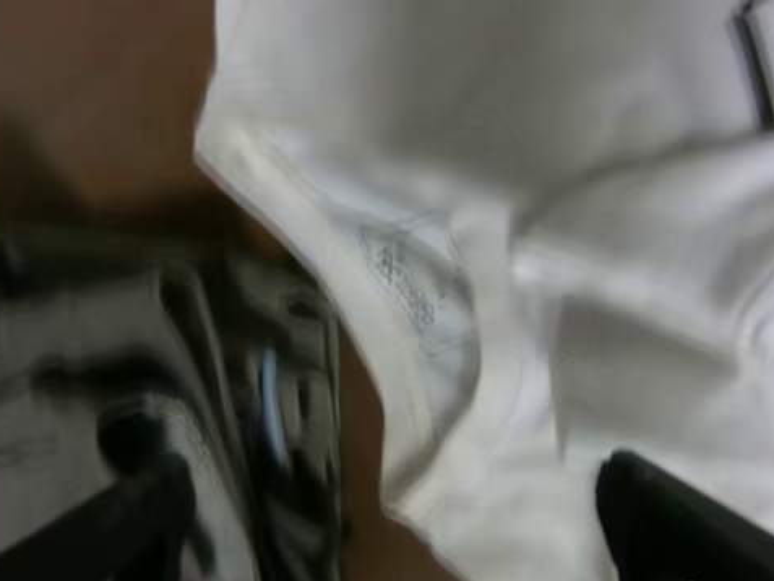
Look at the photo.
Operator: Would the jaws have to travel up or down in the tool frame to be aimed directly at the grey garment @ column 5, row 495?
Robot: down
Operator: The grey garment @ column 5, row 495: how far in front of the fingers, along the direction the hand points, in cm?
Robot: 10.0 centimeters
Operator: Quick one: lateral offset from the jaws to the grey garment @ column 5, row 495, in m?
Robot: 0.176 meters to the left
